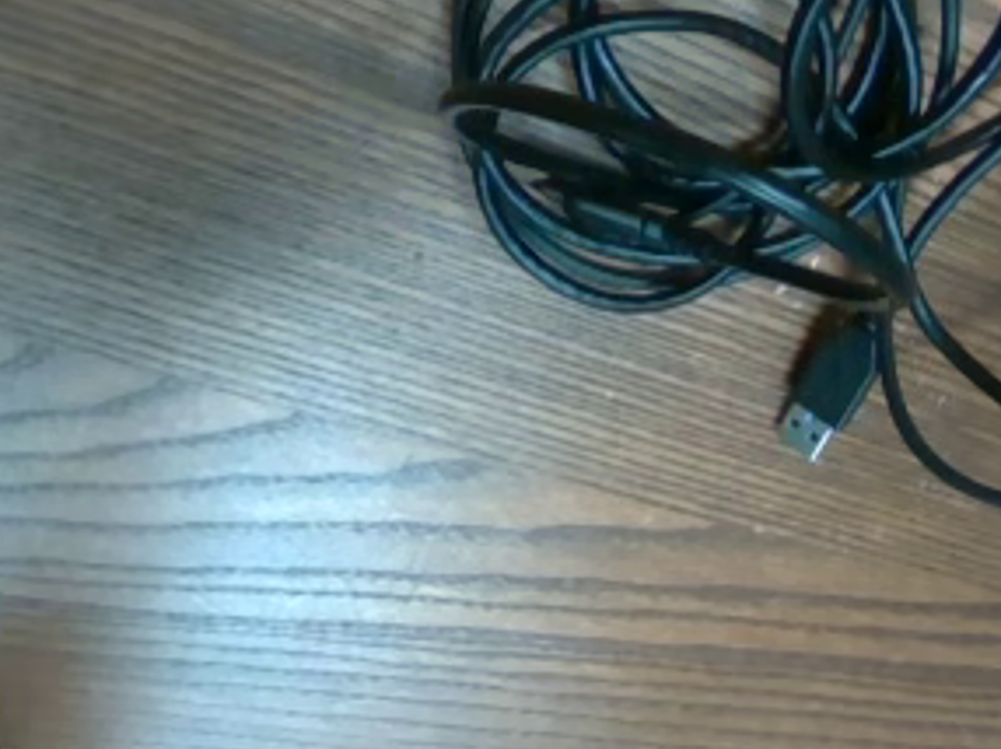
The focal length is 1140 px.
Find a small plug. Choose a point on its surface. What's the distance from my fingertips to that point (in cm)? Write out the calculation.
Where the fingertips would meet: at (499, 660), depth ≈ 9.5 cm
Small plug: at (845, 355), depth ≈ 29.3 cm
Ahead = object depth - fingertip depth = 29.3 - 9.5 = 19.8 cm
Right of the fingertips ≈ 8.7 cm
Down from the fingertips ≈ -0.9 cm
Total distance = √(ahead² + right² + down²) = √(19.8² + 8.7² + (-0.9)²) = 21.6 cm
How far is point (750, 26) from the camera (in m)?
0.263
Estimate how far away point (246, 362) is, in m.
0.276
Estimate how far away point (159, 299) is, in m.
0.267
